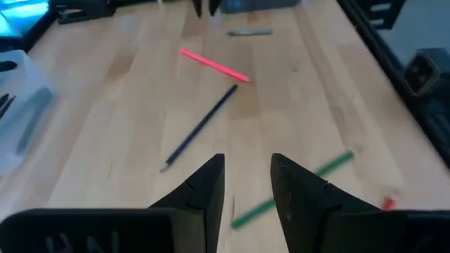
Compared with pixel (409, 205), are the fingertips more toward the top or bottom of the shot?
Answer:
top
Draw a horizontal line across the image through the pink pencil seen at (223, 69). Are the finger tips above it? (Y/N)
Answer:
N
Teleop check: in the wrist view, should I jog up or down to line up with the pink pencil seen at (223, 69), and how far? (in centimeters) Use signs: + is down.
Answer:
-1.7
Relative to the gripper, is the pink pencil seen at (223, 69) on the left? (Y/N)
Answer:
Y
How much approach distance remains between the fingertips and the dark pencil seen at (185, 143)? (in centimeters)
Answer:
18.8
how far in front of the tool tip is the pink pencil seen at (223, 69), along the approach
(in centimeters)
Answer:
30.7
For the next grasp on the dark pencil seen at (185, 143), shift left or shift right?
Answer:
left
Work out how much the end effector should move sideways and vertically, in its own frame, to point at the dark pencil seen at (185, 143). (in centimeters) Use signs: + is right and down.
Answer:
-6.8, 7.0
